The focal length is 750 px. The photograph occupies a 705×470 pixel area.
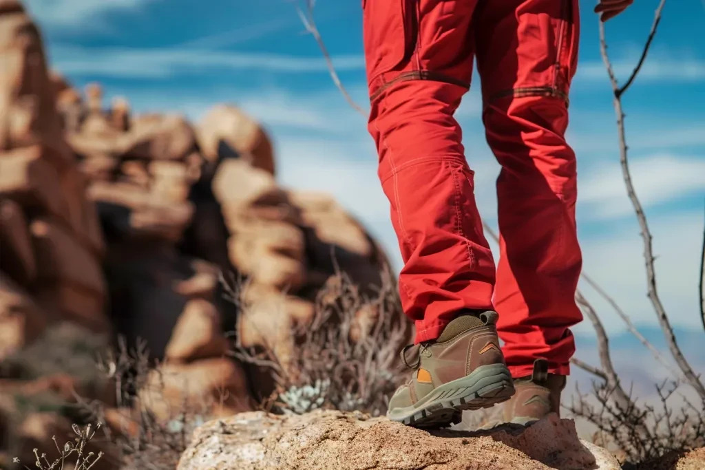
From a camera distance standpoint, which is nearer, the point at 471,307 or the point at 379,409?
the point at 471,307

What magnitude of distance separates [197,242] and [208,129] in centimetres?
384

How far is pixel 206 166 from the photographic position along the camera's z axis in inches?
654

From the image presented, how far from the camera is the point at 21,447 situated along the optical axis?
29.9 ft

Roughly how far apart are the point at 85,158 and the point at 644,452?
14.8 meters

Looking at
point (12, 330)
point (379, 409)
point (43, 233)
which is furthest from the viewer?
point (43, 233)

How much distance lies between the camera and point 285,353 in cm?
397

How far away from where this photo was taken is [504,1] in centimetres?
195

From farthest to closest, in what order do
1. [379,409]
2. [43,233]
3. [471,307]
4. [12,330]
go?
1. [43,233]
2. [12,330]
3. [379,409]
4. [471,307]

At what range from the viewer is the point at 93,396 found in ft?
36.7

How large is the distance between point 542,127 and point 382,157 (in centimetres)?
43

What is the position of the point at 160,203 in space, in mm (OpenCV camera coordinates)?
(-3695, -608, 14445)

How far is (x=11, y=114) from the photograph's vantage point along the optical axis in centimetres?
1234

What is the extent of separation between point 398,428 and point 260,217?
13.6 meters

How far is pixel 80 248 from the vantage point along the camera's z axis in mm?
12344

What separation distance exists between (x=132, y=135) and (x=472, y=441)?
15.5 meters

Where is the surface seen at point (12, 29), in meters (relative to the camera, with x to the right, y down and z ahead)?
(-5.76, -3.47, 12.72)

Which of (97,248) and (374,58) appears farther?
(97,248)

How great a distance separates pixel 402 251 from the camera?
176cm

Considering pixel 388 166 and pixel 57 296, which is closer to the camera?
pixel 388 166

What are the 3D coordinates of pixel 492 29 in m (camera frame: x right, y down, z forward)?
(0.37, -0.54, 1.99)

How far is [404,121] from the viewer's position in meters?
1.78

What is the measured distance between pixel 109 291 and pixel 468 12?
12871 mm
